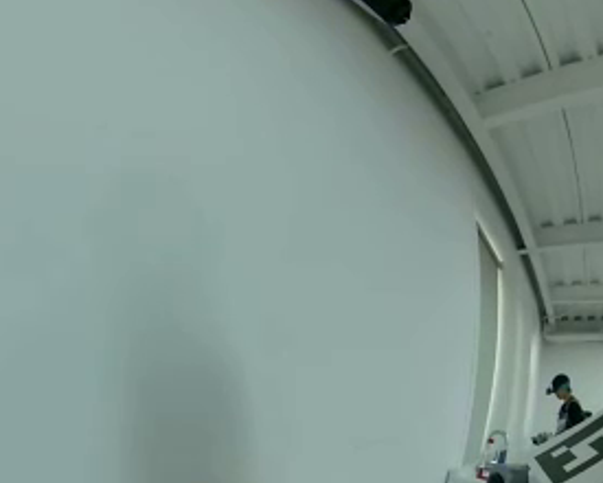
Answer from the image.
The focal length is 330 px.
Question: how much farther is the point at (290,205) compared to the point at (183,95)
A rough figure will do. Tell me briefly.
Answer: Approximately 0.15 metres.

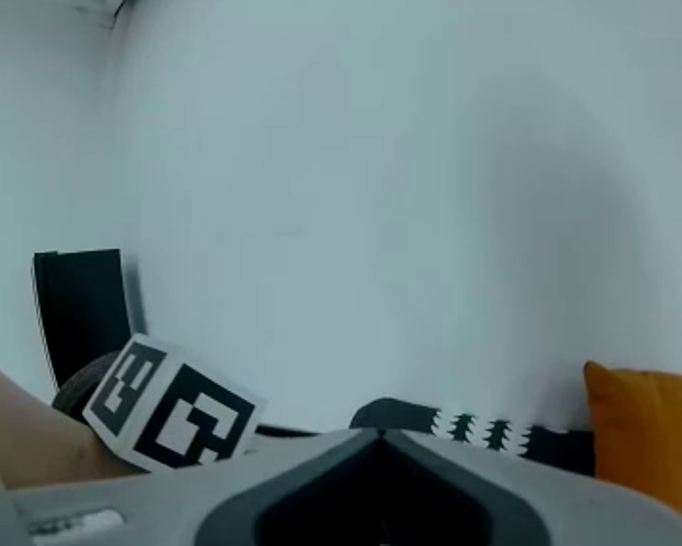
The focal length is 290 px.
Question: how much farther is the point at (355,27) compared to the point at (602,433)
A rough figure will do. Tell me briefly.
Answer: Approximately 0.27 metres.

